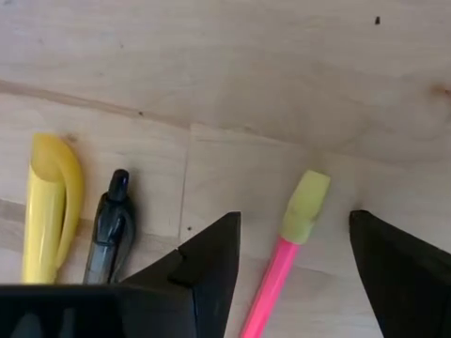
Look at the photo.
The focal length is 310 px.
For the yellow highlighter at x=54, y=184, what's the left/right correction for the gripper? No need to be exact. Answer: left: 8 cm
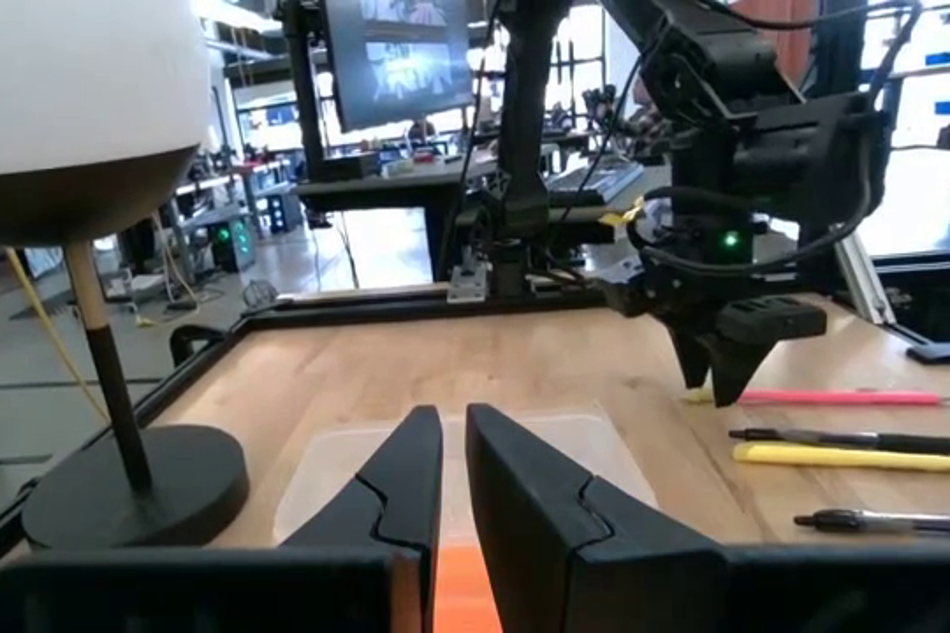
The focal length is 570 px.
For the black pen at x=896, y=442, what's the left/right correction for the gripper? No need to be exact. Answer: right: 32 cm
